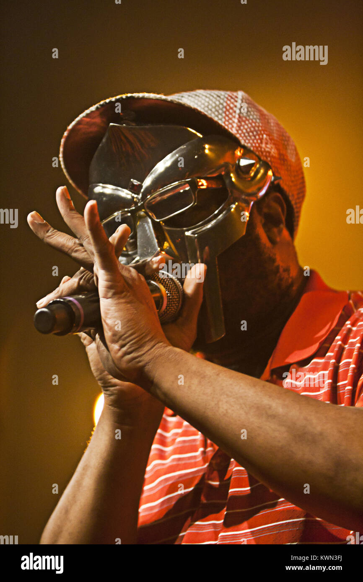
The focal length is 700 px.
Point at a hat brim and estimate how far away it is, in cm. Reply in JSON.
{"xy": [107, 114], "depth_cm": 87.3}
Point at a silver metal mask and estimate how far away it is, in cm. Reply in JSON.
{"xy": [177, 198], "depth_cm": 81.4}
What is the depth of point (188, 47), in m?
1.00
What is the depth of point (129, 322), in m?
0.64
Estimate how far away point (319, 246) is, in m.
1.00
